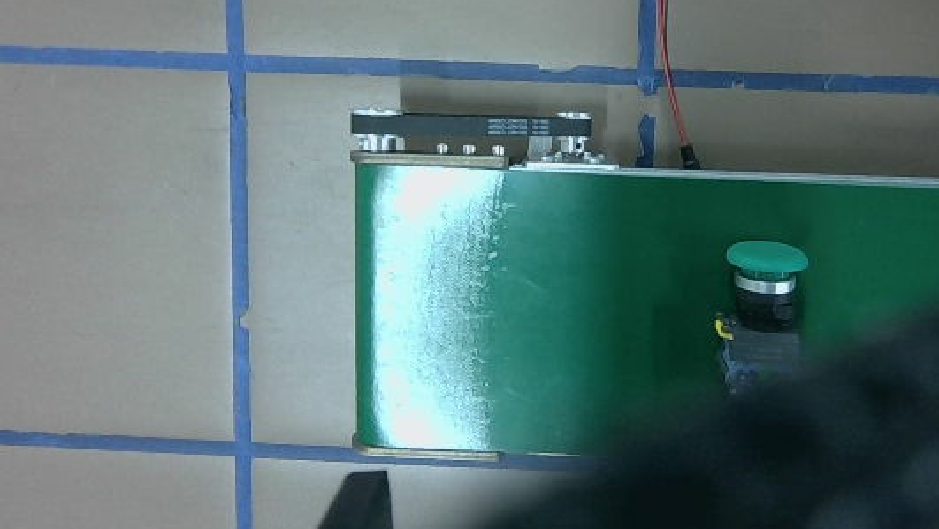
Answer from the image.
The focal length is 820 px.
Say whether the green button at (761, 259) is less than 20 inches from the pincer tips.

yes

